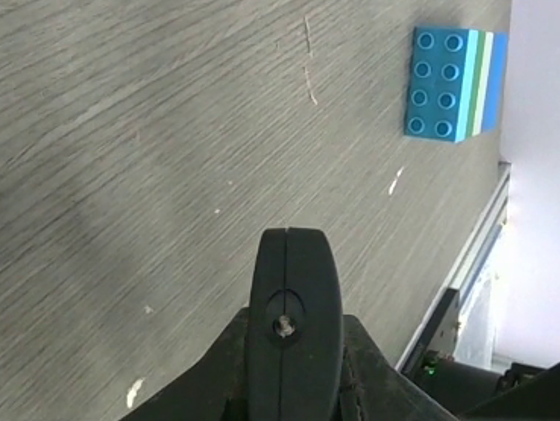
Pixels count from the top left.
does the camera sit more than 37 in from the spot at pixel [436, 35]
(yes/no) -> No.
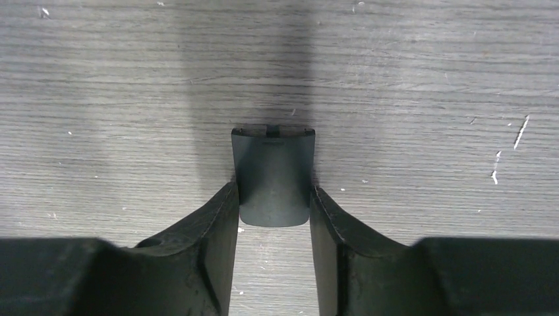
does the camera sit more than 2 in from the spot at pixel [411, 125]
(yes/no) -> Yes.
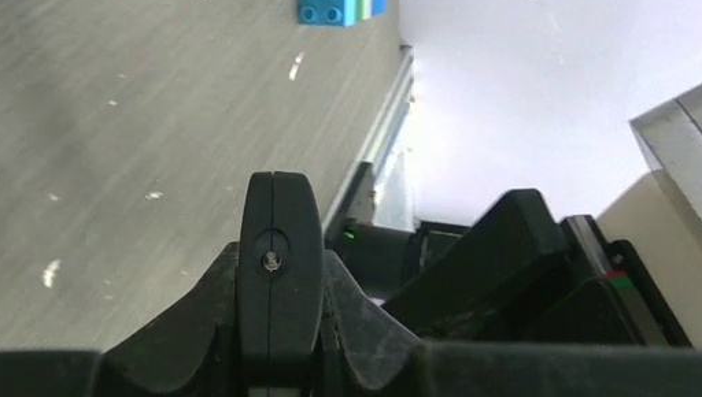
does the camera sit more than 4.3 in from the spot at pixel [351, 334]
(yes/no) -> No.
